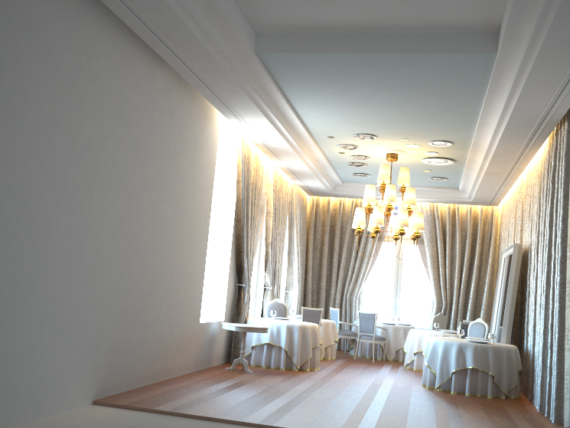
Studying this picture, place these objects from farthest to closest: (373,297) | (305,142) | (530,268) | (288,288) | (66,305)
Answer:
(373,297) > (288,288) > (305,142) > (530,268) > (66,305)

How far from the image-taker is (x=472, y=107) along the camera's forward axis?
10.1 meters

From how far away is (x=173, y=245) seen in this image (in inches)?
376

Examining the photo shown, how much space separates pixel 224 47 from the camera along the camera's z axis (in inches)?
316

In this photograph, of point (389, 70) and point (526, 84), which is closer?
point (526, 84)

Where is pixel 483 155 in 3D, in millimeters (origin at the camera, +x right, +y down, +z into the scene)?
(3633, -1083, 12542)

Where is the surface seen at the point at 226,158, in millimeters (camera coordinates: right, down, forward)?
(-1087, -1043, 12621)

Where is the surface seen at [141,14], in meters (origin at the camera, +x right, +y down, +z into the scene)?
(-1.48, -2.05, 6.90)

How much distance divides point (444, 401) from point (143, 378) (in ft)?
14.5

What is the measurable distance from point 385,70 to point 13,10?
4792 millimetres

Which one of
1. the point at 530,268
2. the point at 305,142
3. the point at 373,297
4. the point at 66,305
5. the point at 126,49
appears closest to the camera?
the point at 66,305

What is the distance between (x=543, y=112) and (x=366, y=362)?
7801mm

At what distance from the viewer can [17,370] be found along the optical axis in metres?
6.02

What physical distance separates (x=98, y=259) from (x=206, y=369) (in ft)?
14.5

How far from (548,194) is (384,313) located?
14.6m

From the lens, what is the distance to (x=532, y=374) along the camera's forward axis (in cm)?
1118

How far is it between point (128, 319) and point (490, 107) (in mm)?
5835

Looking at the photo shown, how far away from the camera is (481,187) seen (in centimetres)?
1521

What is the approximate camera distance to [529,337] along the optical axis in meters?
11.6

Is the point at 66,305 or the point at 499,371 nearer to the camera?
the point at 66,305

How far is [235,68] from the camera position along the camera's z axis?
8.55 m

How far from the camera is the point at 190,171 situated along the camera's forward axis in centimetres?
1006

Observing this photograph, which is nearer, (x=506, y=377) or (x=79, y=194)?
(x=79, y=194)
